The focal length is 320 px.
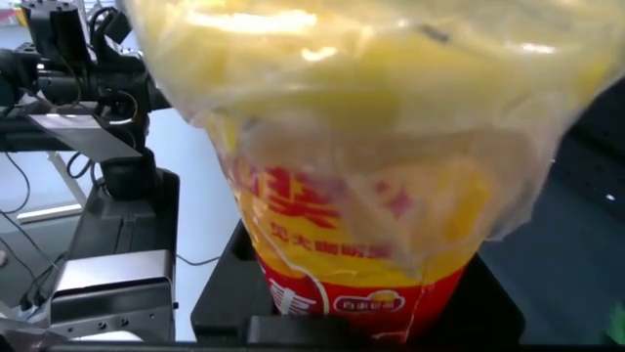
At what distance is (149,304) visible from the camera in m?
0.402

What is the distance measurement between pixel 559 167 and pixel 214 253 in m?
1.149

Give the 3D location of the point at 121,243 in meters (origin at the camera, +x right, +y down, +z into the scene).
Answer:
(-0.270, 0.099, 0.448)

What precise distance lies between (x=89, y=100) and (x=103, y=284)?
0.782ft

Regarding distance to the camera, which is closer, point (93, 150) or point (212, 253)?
point (93, 150)

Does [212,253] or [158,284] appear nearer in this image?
[158,284]

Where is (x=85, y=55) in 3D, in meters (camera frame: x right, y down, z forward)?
(-0.282, -0.148, 0.392)

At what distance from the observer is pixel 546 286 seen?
0.287 meters

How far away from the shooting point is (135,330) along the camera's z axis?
389 millimetres

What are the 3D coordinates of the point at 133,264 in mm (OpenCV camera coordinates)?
(-240, 121, 425)

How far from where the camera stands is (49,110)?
15.72 inches

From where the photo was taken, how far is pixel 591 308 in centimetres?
26.9

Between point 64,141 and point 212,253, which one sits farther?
point 212,253

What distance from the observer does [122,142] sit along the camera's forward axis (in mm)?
441

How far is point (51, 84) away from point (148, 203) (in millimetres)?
212

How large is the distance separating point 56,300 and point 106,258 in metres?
0.068

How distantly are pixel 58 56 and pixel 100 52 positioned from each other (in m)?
0.044

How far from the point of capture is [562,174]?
35.3cm

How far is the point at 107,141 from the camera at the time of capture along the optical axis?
432mm

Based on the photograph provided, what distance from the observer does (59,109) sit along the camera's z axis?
0.402 m

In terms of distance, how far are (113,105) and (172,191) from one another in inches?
7.10
